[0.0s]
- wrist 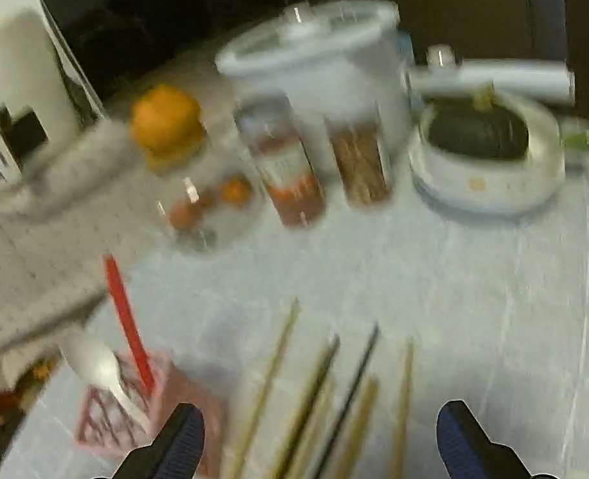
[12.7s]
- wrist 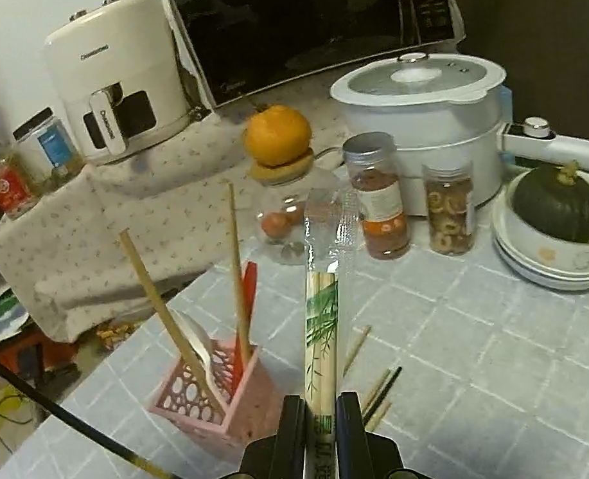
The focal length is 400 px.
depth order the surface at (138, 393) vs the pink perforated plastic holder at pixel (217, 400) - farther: the surface at (138, 393)
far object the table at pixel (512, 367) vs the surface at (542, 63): the surface at (542, 63)
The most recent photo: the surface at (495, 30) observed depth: 697 mm
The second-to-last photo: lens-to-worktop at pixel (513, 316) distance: 286 mm
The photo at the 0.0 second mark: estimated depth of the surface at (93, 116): 628 mm
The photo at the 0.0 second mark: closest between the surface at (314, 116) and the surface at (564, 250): the surface at (564, 250)
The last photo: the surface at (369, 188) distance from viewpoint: 425 mm
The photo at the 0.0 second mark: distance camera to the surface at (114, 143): 602 mm
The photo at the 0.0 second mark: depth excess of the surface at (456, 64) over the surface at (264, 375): 83 mm
